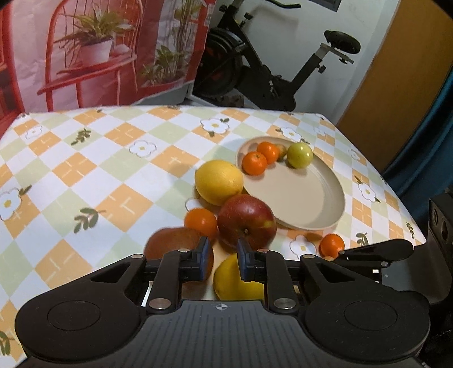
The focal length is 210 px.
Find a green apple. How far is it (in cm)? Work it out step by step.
Pixel: (299, 155)
Opposite edges: (299, 141), (299, 169)
Size in the image = 169 - 141 = 28 px
Real size ~ 4.7 cm
Distance = focal length * real size / size in the image = 210 * 4.7 / 28 = 35.2 cm
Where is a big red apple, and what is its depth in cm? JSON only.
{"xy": [246, 222], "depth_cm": 20.9}
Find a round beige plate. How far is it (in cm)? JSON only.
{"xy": [316, 214], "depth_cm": 30.7}
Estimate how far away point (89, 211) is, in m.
0.224
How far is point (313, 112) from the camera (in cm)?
136.2
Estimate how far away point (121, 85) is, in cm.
75.5
